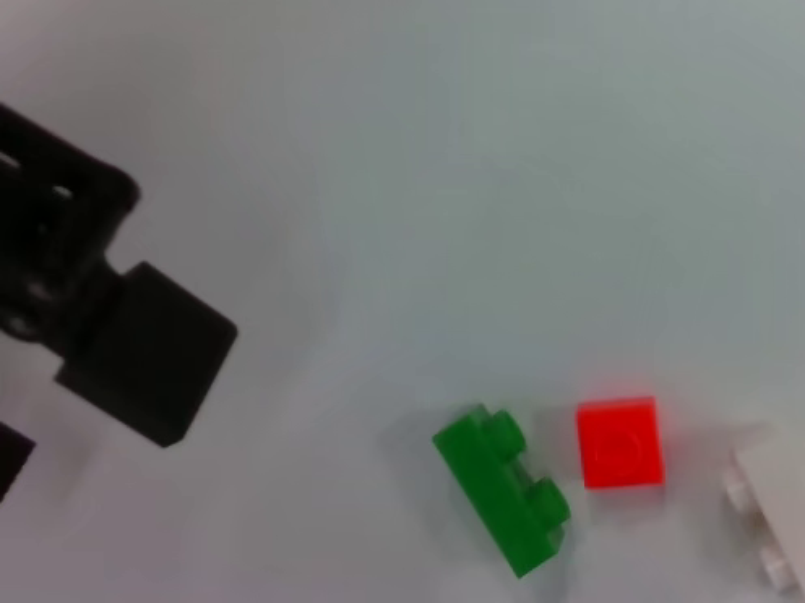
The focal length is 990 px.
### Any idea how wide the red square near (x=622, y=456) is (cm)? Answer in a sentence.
The real-world width of the red square near (x=622, y=456) is close to 1.5 cm.

